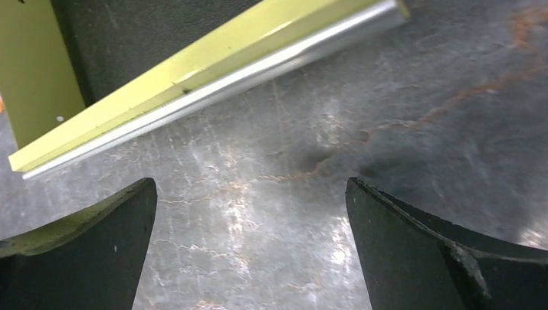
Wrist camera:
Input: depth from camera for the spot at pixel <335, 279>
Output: approximately 16.9 cm
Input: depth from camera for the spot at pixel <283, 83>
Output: approximately 17.0 cm
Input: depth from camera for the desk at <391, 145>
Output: approximately 14.6 cm
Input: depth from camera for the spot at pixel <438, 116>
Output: approximately 13.5 cm
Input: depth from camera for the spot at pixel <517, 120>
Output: approximately 12.3 cm
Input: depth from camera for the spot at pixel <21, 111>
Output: approximately 21.3 cm
